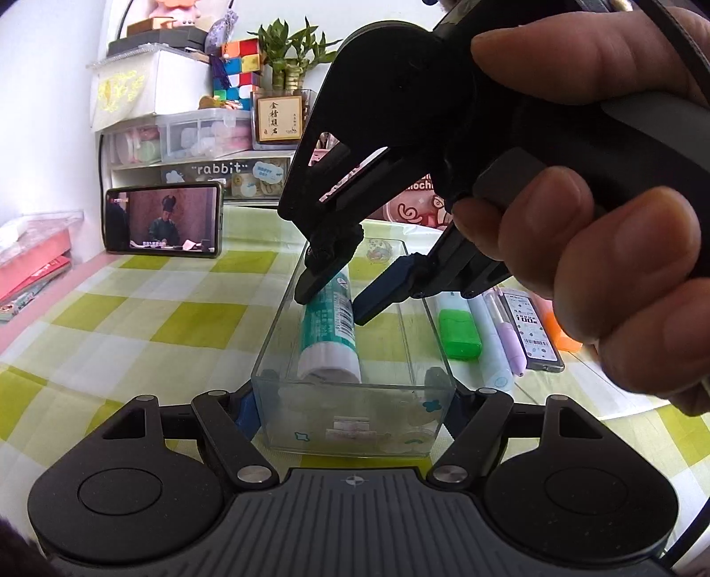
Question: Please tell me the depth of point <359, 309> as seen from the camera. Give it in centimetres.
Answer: about 18.0 centimetres

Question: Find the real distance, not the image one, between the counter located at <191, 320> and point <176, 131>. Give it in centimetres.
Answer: about 19.8 centimetres

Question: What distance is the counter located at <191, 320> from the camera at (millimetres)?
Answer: about 210 millimetres

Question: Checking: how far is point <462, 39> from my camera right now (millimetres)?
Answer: about 67 millimetres

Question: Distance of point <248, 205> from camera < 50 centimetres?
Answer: yes

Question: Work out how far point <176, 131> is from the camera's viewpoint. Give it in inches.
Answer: about 10.3 inches

